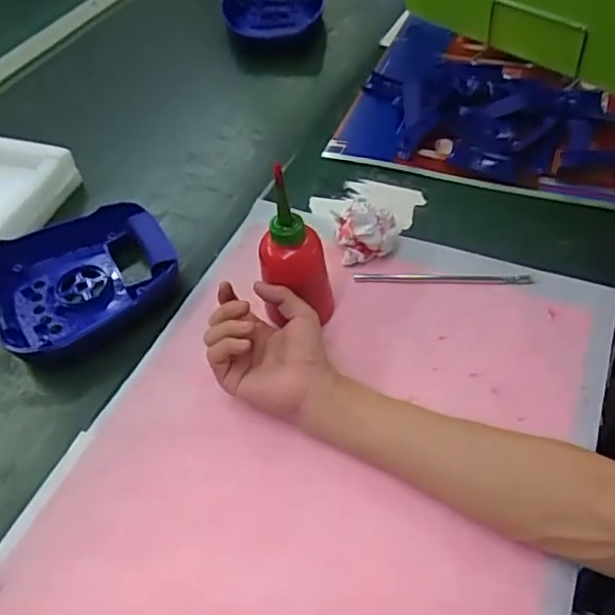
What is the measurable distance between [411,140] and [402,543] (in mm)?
490

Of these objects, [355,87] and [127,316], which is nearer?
[127,316]

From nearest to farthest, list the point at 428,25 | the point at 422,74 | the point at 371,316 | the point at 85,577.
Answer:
the point at 85,577
the point at 371,316
the point at 422,74
the point at 428,25

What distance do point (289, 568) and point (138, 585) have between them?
0.111 metres

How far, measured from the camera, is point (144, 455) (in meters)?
0.500

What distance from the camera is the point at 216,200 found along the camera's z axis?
740mm

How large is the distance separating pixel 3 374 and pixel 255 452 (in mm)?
270

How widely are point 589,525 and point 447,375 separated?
183mm

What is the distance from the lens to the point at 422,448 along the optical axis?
1.460 ft

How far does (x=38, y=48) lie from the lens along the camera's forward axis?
38.82 inches

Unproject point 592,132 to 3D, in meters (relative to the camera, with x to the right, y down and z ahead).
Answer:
(0.357, -0.220, 0.718)

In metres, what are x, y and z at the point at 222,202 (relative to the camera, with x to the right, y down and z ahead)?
(-0.105, -0.130, 0.738)

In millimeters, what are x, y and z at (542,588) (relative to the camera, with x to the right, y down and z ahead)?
(167, 200, 414)

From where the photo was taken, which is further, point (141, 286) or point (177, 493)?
point (141, 286)

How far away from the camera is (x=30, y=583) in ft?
1.465

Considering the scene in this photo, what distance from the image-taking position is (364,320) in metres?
0.577

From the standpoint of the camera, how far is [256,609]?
1.430ft

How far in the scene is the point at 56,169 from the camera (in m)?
0.743

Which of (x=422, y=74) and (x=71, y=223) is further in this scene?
(x=422, y=74)

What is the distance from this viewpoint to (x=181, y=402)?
527mm

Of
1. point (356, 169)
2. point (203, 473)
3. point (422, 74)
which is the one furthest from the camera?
point (422, 74)

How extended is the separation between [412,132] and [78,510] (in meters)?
0.564

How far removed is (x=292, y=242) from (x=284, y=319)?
69 millimetres
